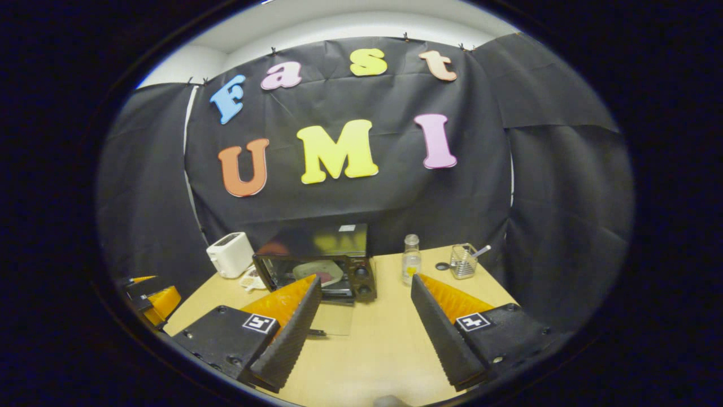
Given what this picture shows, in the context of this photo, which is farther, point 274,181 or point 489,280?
point 274,181

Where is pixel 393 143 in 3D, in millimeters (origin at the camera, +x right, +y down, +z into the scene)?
(141, -326, 743)

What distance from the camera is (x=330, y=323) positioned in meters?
0.390

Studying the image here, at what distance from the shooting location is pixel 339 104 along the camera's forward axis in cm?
70.4

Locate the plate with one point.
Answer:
[319,272]

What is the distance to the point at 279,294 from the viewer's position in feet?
0.349

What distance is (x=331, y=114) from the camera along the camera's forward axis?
28.28 inches

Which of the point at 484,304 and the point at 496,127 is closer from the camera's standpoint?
the point at 484,304

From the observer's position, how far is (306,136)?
74.7 cm

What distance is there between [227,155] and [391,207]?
861 millimetres

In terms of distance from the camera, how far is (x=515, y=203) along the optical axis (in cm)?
70.1

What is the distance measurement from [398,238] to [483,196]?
1.657ft

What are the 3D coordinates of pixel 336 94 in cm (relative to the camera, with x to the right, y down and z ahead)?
(-12.2, -61.5, 68.7)

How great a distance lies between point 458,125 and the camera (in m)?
0.693

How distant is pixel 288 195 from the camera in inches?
30.85

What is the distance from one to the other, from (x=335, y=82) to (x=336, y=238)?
2.658 feet

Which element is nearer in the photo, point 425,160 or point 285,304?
point 285,304

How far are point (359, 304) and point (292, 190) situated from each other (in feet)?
2.004
